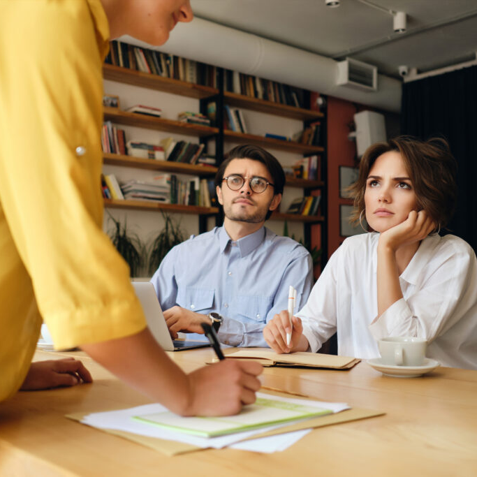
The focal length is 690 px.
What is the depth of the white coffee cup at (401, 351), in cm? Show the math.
Edges: (378, 350), (426, 352)
True span ≈ 9.4 cm
Apparent span = √((426 − 378)² + (352 − 350)²) = 48 px
Depth = focal length × true span ÷ apparent span = 690 × 9.4 ÷ 48 = 135.1 cm
